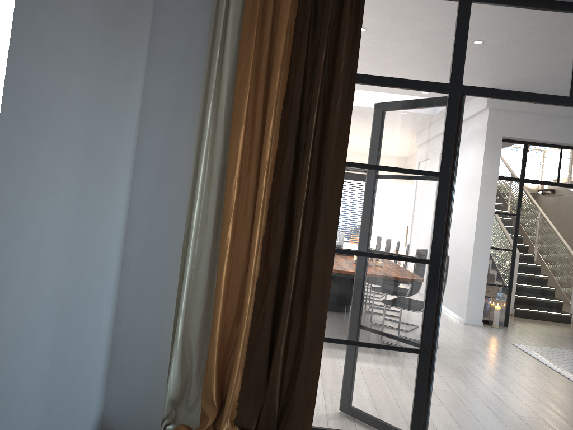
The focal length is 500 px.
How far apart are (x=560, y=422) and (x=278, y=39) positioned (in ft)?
11.0

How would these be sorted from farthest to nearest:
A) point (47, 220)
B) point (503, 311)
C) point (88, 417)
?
point (503, 311)
point (88, 417)
point (47, 220)

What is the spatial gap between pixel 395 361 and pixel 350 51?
69.5 inches

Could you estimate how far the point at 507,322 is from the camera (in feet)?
23.5

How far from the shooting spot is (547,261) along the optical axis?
9.12 meters

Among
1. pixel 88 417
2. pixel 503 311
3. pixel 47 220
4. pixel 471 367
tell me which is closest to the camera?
pixel 47 220

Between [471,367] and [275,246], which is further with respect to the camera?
[471,367]

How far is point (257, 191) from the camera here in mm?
2638

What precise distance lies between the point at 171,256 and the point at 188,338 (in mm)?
447

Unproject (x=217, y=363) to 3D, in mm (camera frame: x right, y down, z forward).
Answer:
(-354, 835, 2565)

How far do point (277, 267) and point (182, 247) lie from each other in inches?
21.7

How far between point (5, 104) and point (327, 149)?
1490mm

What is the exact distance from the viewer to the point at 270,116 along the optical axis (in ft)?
8.52

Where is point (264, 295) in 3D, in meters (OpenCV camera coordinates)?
(-0.12, 0.49, 2.60)

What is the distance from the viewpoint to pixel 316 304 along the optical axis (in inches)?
98.1

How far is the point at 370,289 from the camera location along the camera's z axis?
2.90 metres

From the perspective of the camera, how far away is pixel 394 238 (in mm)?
2905

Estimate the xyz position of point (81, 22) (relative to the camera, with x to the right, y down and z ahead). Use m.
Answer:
(-0.81, -0.70, 1.95)

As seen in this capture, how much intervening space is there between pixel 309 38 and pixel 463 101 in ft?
3.20

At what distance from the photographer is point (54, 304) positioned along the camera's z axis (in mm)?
2003

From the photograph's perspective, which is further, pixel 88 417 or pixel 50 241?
pixel 88 417

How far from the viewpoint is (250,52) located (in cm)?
264

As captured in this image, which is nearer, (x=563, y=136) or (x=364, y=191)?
(x=364, y=191)
